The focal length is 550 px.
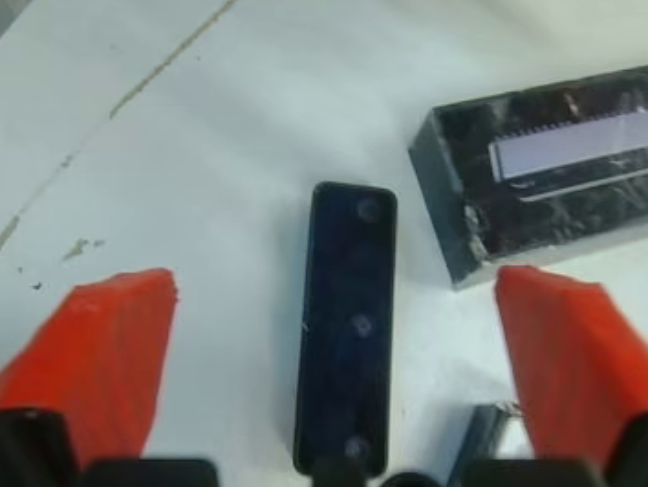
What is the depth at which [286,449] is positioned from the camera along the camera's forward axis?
160 mm

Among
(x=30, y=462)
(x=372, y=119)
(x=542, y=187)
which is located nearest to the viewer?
(x=30, y=462)

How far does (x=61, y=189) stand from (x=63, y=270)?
0.03m

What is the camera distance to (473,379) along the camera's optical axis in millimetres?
174

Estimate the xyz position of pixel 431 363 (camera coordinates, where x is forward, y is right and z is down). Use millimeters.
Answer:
(174, 35, 39)

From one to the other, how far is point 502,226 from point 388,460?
0.08m

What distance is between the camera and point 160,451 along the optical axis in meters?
0.16

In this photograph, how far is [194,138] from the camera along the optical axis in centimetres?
19.0

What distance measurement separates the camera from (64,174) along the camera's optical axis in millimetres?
180

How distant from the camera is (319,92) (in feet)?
0.66

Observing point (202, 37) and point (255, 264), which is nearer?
point (255, 264)

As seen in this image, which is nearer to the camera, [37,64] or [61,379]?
[61,379]

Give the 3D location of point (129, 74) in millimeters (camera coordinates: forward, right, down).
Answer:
(195, -65, -56)

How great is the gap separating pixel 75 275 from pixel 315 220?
76mm

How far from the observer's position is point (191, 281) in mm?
174

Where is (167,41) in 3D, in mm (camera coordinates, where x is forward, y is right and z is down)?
(201, -54, -68)

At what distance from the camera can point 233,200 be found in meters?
0.18

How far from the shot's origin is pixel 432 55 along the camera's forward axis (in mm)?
213

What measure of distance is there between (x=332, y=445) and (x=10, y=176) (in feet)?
0.43

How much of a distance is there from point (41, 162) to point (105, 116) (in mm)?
25

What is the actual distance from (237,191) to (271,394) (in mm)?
68

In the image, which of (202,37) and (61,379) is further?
(202,37)

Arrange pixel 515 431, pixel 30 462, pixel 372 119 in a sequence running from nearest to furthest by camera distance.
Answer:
1. pixel 30 462
2. pixel 515 431
3. pixel 372 119
